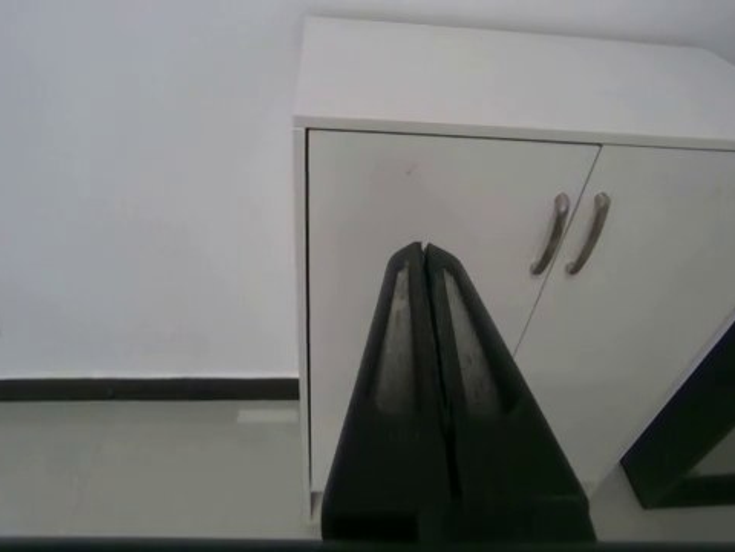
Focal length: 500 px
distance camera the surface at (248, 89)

about 57.1 centimetres

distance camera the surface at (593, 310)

about 48.4 centimetres

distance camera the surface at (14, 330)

about 79.8 centimetres

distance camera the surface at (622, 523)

about 83.6 centimetres

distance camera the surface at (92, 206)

about 66.1 centimetres

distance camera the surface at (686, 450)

about 72.4 centimetres

